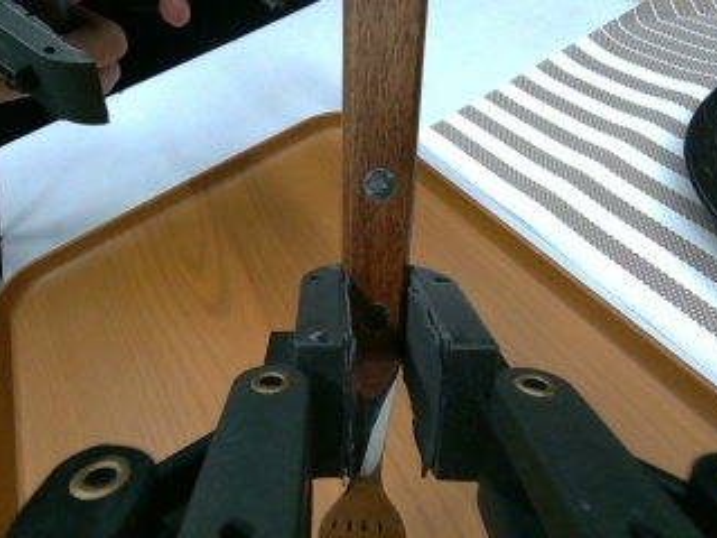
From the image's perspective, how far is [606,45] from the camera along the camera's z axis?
13.76 inches

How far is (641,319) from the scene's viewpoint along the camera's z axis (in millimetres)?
216

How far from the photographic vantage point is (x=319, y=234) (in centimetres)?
28.1

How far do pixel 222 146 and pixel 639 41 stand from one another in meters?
0.30

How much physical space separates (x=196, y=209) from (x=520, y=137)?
8.35 inches

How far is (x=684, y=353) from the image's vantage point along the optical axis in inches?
8.01

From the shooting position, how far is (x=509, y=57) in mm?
366

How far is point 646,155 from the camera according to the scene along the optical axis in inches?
10.90

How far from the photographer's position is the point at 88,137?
421 mm

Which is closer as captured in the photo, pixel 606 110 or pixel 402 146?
pixel 402 146

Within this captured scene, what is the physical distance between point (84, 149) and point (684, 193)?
17.26 inches

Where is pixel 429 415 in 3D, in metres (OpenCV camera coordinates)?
(0.011, 0.023, 0.079)

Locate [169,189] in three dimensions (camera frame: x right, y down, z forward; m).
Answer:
(-0.128, -0.054, 0.321)

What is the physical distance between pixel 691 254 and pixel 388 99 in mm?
213

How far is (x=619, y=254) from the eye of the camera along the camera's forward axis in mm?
240

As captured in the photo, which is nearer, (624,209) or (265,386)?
(265,386)

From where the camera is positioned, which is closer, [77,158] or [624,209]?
[624,209]

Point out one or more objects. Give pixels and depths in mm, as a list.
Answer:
- wooden handle [384, 135]: 81 mm
